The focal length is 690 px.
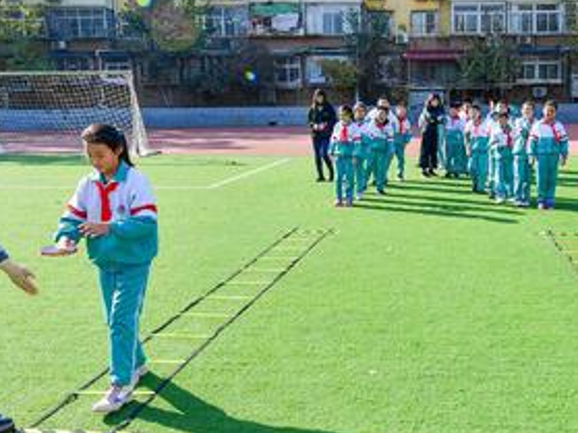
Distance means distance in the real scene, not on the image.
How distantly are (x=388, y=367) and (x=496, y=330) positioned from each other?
1194 millimetres

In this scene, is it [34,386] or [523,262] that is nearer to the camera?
[34,386]

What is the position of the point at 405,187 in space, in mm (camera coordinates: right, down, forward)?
(2435, -605, 14179)

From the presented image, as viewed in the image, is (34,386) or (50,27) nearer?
(34,386)

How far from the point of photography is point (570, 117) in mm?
32634

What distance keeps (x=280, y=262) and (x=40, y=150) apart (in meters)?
18.6

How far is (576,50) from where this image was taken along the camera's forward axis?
1437 inches

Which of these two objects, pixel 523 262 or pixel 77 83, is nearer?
pixel 523 262

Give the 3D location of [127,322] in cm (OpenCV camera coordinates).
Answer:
(-98, 66, 466)

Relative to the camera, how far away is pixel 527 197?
1155 cm

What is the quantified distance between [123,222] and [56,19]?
41.1m

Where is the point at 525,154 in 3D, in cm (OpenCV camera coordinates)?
(399, -105, 1120)

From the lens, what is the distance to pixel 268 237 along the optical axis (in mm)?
9761

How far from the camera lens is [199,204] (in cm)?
1283

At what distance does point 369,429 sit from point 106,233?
197 cm

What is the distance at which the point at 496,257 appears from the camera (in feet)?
26.5

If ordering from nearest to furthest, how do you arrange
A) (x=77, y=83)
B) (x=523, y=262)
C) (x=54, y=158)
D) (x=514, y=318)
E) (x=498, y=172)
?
(x=514, y=318)
(x=523, y=262)
(x=498, y=172)
(x=54, y=158)
(x=77, y=83)

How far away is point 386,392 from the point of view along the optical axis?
466cm

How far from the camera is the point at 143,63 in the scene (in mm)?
40087

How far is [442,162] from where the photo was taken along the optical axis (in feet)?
55.8

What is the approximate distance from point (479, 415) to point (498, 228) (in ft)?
19.2

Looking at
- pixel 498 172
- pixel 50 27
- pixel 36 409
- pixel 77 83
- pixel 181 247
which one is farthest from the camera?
pixel 50 27

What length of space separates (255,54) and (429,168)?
2434 cm
